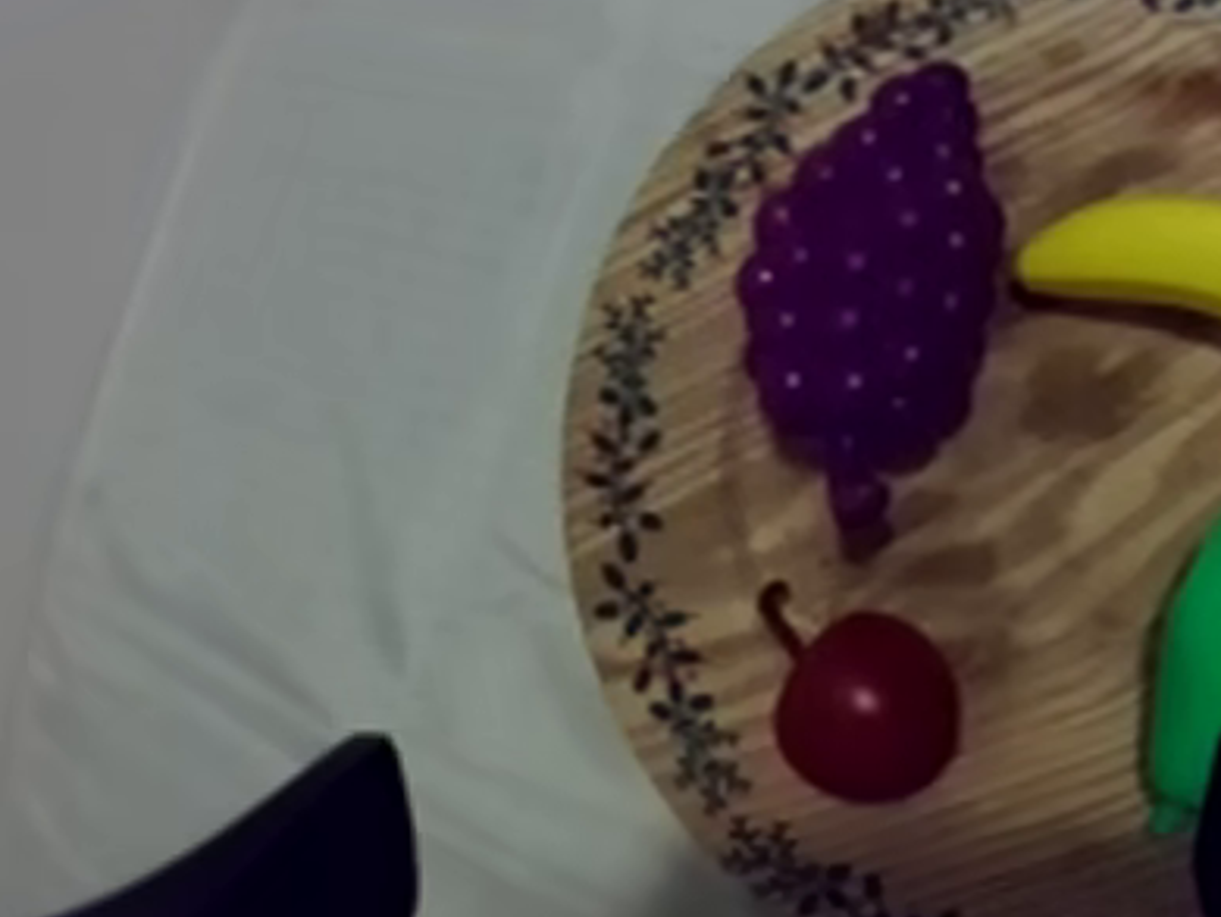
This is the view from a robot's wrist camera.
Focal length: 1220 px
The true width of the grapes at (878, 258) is 2.7 inches.
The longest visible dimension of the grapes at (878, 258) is 5.0 inches.
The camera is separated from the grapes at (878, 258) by 12.1 inches.
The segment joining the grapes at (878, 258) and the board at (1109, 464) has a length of 3.6 inches.
